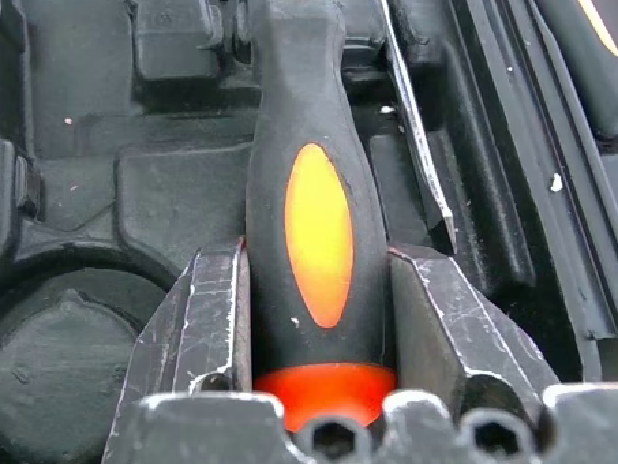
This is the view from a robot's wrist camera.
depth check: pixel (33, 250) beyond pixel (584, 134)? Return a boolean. False
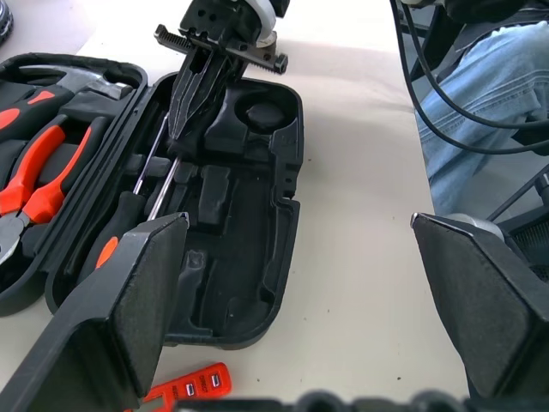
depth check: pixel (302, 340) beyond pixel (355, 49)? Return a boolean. False
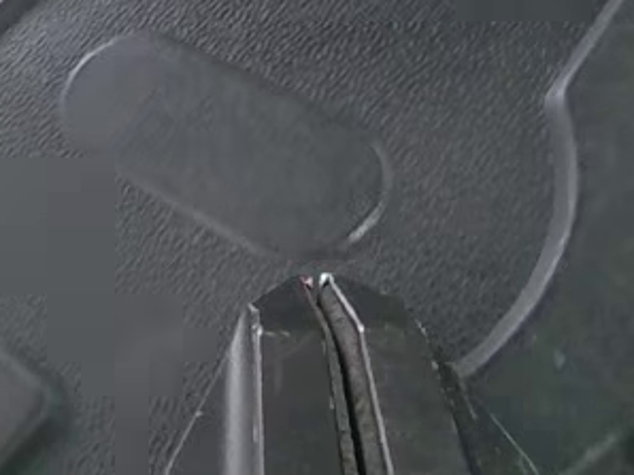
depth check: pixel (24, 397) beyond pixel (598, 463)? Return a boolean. True
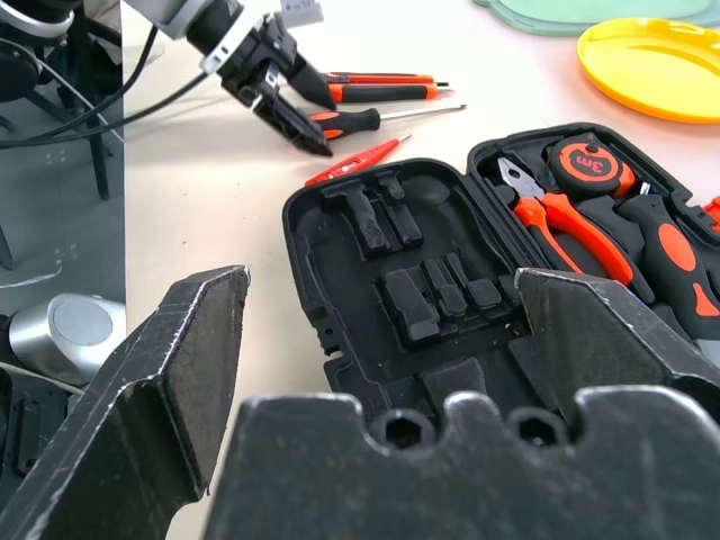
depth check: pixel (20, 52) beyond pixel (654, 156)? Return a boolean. False
